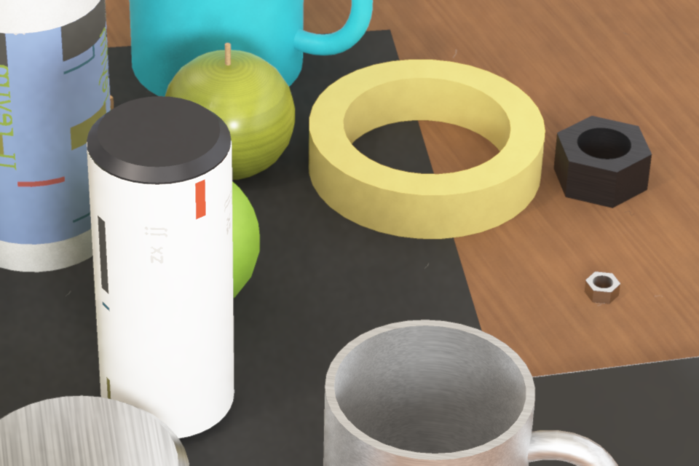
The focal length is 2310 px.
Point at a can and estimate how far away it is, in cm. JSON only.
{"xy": [164, 260], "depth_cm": 85.0}
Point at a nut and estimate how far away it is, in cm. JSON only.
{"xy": [602, 162], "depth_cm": 103.2}
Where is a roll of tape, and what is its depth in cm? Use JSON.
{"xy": [419, 194], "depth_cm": 100.4}
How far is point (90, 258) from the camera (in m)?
1.001
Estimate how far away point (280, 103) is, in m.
1.025
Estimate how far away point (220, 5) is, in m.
1.059
